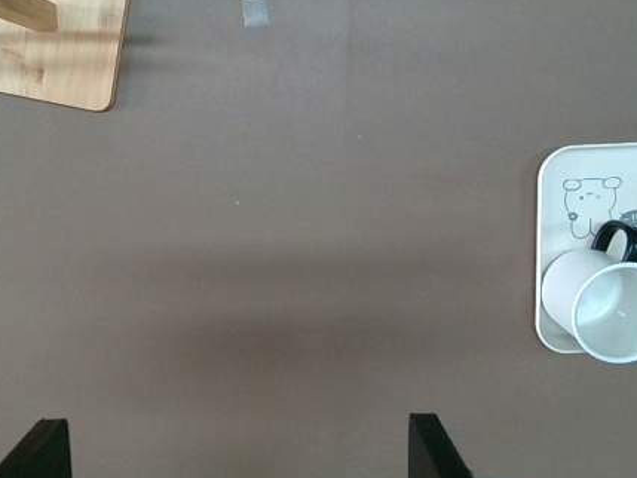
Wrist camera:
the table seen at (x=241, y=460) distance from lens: 64.6 cm
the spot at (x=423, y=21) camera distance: 56.7 cm
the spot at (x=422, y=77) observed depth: 57.7 cm
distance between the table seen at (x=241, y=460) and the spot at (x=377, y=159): 36.4 cm
